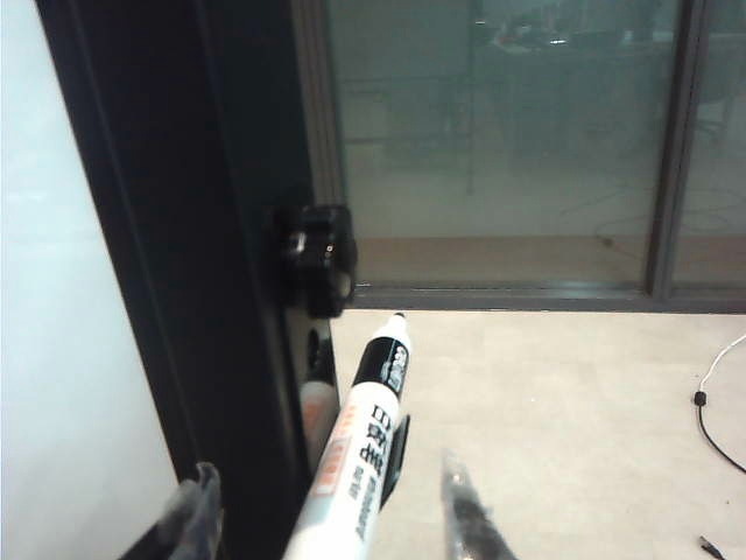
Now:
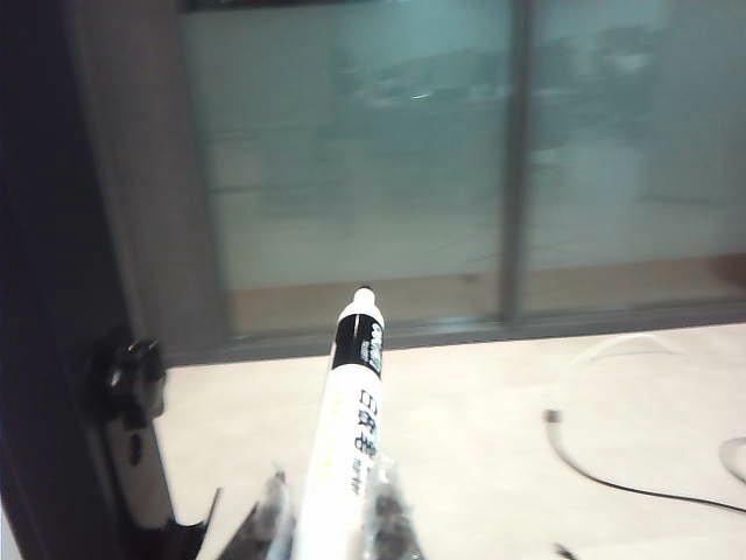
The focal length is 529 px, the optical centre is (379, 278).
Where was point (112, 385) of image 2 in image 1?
[296, 253]
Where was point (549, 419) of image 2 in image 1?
[696, 401]
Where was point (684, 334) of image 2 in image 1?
out of view
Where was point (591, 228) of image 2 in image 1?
out of view
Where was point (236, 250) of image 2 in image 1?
[361, 203]
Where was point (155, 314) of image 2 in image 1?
hidden
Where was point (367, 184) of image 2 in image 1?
[500, 136]
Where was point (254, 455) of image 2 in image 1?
hidden
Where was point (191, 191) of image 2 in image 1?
[322, 143]
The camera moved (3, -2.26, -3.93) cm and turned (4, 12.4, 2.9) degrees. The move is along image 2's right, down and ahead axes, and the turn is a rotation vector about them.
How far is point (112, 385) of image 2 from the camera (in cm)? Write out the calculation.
Same point in image 1: (296, 253)
Lens distortion: small
With the camera's turn undone = (296, 253) rotated by (-4, -12.4, -2.9) degrees = (172, 297)
Disparity in y = 297 − 385 = -88 px
Pixels from centre = 297 − 278 = 19 px
Depth = (focal length × move down − pixels from centre × move ahead) ÷ disparity = (529 × (-2.26) − 19 × (-3.93)) ÷ (-88) = (-1195.54 − (-74.67)) ÷ (-88) = -1120.87 ÷ (-88) = 12.7 cm
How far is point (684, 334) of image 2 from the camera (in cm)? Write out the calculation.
Same point in image 1: out of view, so can't triangulate
Depth ≈ 201.8 cm
